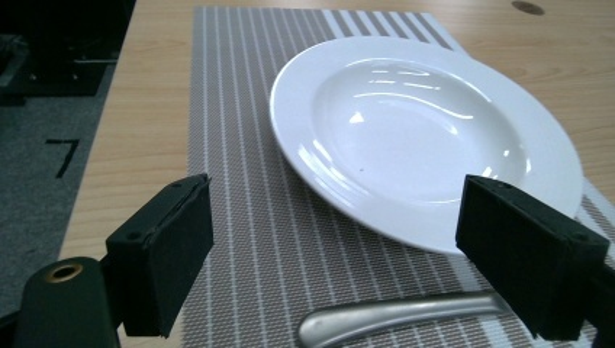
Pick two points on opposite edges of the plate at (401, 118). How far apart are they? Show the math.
True size ≈ 20.3 cm
Opposite edges: (276, 79), (575, 212)
Size in the image = √((575 − 276)² + (212 − 79)²) = 327 px
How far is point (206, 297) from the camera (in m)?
0.161
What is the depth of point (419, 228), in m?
0.163
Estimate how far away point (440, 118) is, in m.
0.263
